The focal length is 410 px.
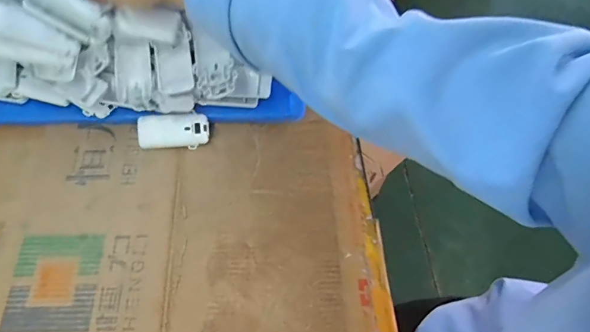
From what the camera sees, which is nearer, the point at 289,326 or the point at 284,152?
the point at 289,326

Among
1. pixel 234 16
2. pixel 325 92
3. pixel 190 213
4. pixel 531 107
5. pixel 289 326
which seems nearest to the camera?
pixel 531 107

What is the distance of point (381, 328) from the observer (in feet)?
1.497

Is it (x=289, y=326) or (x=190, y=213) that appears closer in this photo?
(x=289, y=326)

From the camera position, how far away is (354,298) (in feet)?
1.528

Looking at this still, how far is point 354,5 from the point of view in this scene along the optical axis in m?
0.282

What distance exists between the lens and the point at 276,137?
564mm

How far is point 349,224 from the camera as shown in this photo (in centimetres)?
51.1

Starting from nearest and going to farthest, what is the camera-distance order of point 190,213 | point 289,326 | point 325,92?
point 325,92 → point 289,326 → point 190,213

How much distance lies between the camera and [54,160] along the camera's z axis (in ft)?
1.752

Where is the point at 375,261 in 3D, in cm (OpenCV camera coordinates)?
(9.4, 11.3, 49.5)

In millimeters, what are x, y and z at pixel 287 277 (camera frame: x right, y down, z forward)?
(-10, 129, 476)

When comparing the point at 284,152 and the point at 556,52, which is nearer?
the point at 556,52

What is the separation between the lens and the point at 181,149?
55.5cm

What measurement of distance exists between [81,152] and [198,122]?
0.544 ft

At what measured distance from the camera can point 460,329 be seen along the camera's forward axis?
1.782ft

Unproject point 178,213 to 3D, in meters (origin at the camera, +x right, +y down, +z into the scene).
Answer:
(-0.147, 0.059, 0.508)

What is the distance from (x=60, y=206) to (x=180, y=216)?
15.5 centimetres

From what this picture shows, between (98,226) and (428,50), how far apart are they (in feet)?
1.403

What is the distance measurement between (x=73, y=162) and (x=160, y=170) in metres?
0.121

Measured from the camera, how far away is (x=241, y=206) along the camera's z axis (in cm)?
51.6

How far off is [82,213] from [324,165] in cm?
31.4

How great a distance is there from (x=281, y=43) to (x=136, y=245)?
1.043 feet
